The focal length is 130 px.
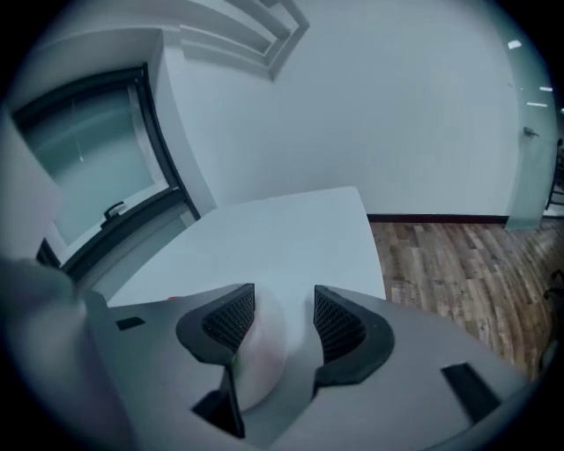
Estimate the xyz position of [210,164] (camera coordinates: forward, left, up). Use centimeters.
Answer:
(52.2, 32.9, 26.1)

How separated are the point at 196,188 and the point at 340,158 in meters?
1.059

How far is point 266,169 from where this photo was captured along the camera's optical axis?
848 millimetres

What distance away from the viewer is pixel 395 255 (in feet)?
2.806

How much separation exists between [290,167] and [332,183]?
0.407 m

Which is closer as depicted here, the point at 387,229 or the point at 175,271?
the point at 175,271

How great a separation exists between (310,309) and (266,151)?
37.10 inches

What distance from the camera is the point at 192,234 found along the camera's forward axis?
37.6 cm

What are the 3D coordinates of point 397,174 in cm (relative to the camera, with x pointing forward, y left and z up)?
(83.7, -90.8, 38.2)

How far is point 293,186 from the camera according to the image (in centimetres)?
115.3

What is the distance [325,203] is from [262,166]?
66.2 cm

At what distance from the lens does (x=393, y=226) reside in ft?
3.631

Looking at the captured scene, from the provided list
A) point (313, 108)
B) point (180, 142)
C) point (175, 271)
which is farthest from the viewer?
point (313, 108)

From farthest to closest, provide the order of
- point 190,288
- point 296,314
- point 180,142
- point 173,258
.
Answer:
point 180,142, point 173,258, point 190,288, point 296,314

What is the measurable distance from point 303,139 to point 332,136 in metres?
0.246

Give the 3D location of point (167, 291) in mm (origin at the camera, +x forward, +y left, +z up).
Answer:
(175, 204, -121)

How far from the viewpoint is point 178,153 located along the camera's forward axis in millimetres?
504

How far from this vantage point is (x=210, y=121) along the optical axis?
1.608ft

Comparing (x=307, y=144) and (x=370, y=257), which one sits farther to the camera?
(x=307, y=144)

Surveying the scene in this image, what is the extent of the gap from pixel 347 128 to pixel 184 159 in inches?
43.27

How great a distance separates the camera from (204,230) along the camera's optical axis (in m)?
0.377

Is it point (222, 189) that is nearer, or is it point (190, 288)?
point (190, 288)

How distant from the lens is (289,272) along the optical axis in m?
0.152
